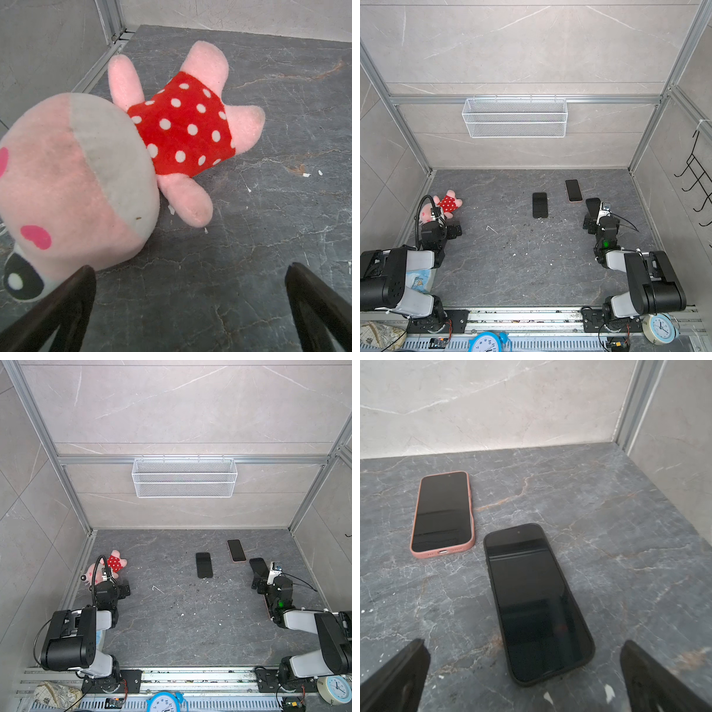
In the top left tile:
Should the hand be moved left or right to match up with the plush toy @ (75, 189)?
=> left
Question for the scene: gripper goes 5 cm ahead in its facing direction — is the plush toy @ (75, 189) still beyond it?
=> no
